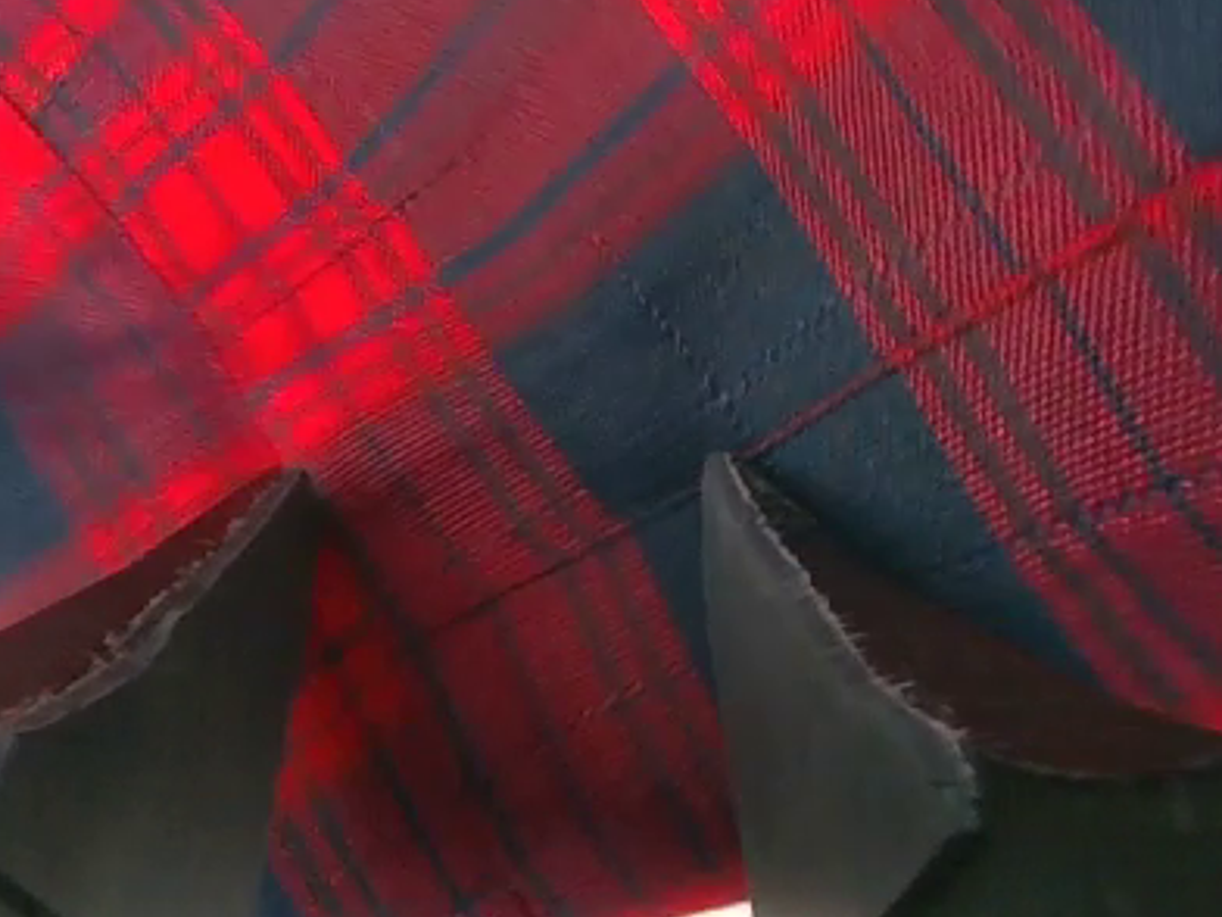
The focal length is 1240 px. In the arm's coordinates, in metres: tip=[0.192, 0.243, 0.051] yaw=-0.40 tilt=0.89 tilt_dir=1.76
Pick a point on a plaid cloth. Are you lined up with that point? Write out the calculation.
Plaid cloth: pixel (793, 45)
Going straight down, the gripper lands at: (513, 489)
Error right in the image: about 0.034 m
Error up in the image: about 0.051 m
Image right, in the arm's axes = (cos(yaw), sin(yaw)) = (cos(-0.40), sin(-0.40)) = (0.921, -0.389)
Image up, in the arm's axes = (-sin(yaw), cos(yaw)) = (0.389, 0.921)
Move = error right * image right + error up * image up = 0.034 * (0.921, -0.389) + 0.051 * (0.389, 0.921) = (0.051, 0.034) m
Target = tip + move = (0.192, 0.243) + (0.051, 0.034) = (0.243, 0.277) m
Length of the move = sqrt(0.051^2 + 0.034^2) = 0.061 m
Lined up (within 0.02 m)? 0.061 >= 0.02, so no
